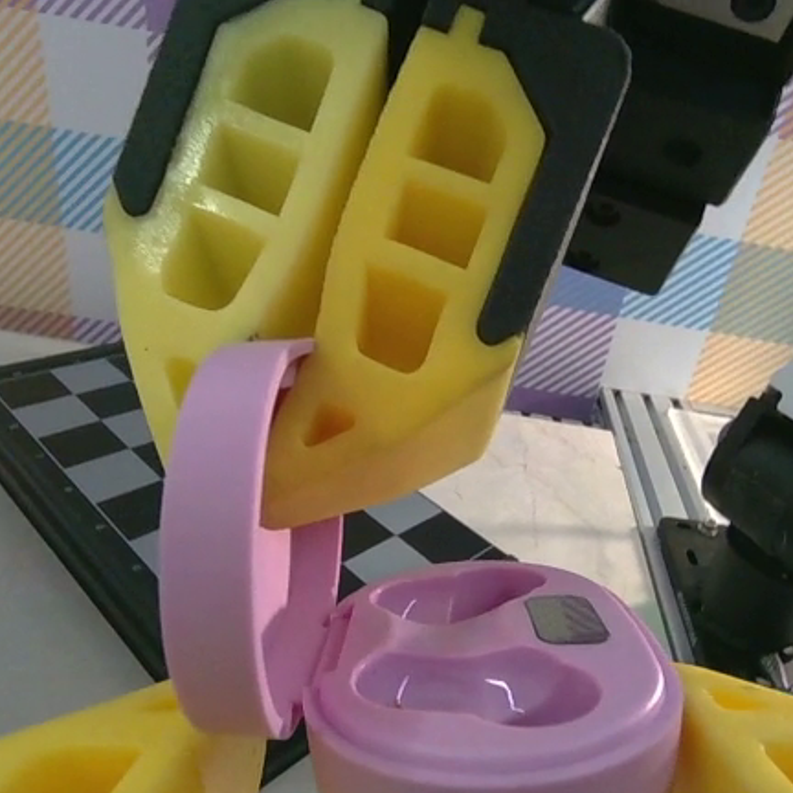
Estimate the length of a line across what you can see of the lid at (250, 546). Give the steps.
Physical size: about 3.9 cm
Endpoints: (250, 344), (250, 733)
Size in the image = 733 - 344 = 389 px
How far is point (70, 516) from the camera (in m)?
0.386
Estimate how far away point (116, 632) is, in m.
0.375
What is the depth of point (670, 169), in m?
0.125
